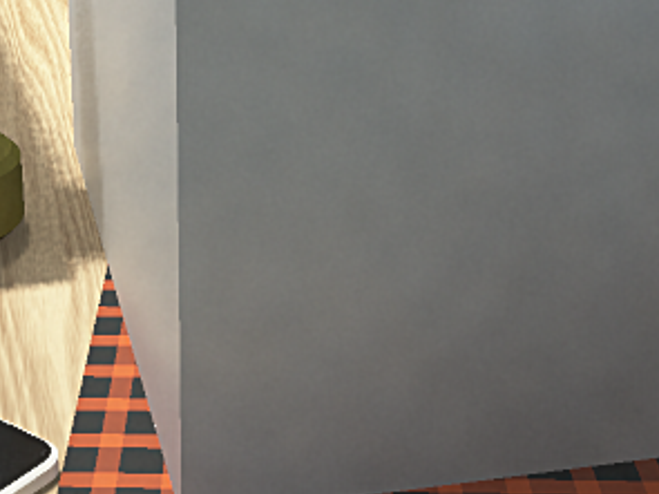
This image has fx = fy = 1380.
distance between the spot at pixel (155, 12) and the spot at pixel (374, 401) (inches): 5
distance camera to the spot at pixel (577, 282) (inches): 16
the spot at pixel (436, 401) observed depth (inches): 17
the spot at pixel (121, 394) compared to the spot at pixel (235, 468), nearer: spot at pixel (235, 468)
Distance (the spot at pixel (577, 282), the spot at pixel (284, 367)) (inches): 4
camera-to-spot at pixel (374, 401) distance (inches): 16
